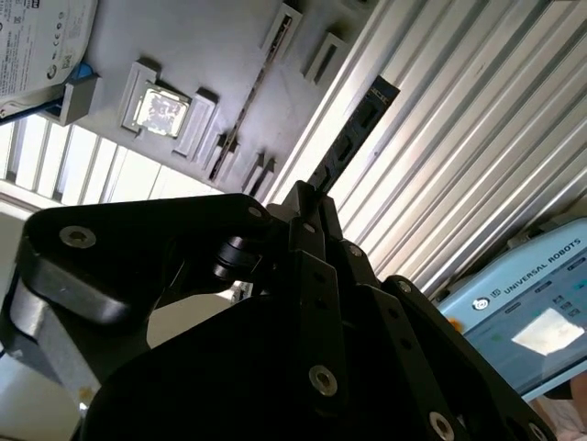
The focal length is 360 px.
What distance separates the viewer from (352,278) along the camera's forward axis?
107 millimetres

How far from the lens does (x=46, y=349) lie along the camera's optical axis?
0.072 m

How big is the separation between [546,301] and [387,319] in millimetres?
375

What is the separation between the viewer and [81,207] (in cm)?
7.9

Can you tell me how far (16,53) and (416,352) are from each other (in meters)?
0.242

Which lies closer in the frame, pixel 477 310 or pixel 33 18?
pixel 33 18

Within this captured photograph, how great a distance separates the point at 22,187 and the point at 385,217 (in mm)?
339

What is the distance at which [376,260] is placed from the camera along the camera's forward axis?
37.8 cm

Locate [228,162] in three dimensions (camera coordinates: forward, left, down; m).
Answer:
(0.291, 0.051, -0.046)

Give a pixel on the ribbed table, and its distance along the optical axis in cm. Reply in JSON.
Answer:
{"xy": [477, 138], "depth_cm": 31.2}

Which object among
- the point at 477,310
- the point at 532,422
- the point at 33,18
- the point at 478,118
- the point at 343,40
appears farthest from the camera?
the point at 477,310

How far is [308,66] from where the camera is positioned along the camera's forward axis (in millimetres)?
277

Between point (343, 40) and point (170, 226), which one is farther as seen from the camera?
point (343, 40)

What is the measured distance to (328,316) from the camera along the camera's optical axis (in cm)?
7.9

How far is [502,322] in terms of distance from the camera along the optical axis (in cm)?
38.0

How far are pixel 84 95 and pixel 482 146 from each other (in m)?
0.327

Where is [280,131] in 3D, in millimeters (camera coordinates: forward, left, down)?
(302, 10, -73)

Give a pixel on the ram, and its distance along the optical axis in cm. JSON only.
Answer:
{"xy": [353, 138], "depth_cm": 13.4}

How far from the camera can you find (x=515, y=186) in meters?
0.337
